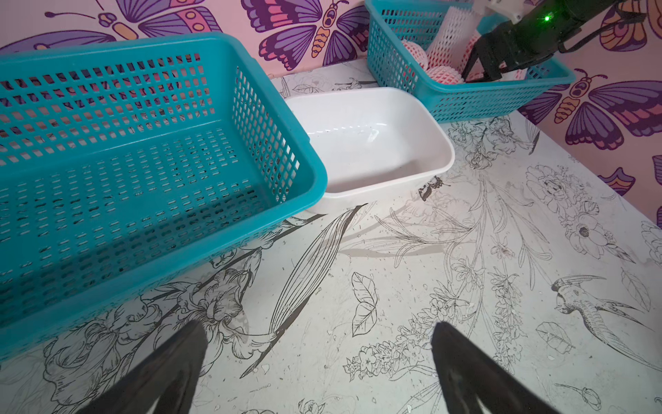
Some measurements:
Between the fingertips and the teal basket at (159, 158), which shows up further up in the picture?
the teal basket at (159, 158)
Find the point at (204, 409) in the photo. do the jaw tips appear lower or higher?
higher
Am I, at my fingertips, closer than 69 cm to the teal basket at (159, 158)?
yes
